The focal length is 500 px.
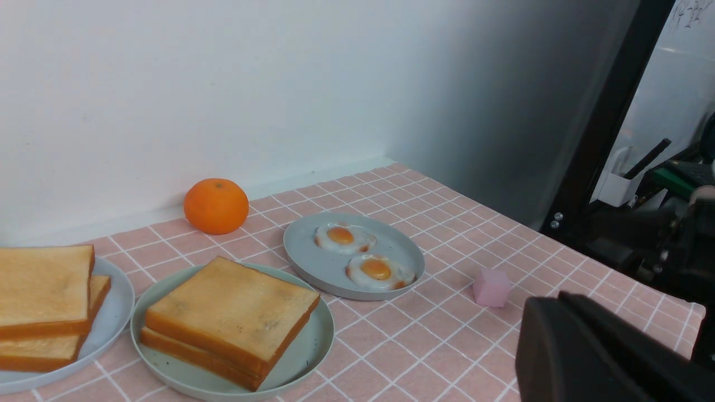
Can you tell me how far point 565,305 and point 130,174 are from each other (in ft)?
1.917

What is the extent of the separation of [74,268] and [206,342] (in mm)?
146

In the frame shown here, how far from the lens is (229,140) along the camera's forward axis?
68.4cm

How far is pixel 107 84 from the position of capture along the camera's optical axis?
0.527 meters

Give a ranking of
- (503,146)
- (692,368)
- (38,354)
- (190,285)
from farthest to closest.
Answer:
(503,146) → (190,285) → (38,354) → (692,368)

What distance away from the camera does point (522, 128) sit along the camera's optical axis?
4.677 feet

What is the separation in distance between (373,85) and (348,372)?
0.523 m

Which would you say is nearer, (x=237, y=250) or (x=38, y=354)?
(x=38, y=354)

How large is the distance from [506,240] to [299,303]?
457 mm

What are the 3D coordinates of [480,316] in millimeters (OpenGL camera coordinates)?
(146, -133, -616)

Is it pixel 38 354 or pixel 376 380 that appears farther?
pixel 376 380

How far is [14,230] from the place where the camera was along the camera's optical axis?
1.726 ft

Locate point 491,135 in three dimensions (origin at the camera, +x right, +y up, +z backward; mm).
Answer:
(335, 185, -1292)

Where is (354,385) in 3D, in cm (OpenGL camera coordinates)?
(-0.6, -16.6, -47.1)

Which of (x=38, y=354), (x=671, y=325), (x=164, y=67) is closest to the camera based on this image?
(x=38, y=354)

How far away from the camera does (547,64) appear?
1.340 metres

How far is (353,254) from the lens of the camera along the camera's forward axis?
0.658m

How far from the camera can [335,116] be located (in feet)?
2.694

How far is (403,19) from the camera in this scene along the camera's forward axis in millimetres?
832

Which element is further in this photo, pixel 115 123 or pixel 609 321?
pixel 115 123

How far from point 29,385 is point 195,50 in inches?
14.98

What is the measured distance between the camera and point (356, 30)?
2.508 feet

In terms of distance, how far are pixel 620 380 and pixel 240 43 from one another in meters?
0.617
